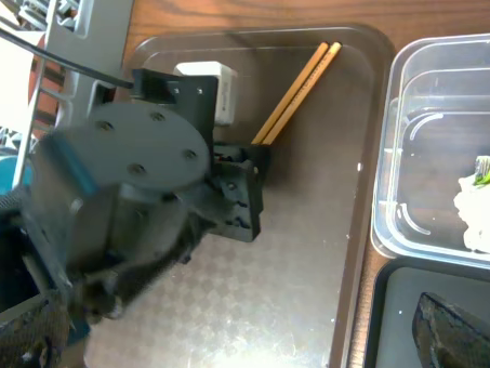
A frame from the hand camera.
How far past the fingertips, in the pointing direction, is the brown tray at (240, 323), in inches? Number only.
7.0
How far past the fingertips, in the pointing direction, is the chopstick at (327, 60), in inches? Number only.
11.2
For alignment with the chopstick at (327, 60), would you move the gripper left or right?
right
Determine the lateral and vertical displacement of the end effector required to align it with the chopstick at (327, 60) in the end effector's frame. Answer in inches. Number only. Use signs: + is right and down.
[3.3, -1.9]
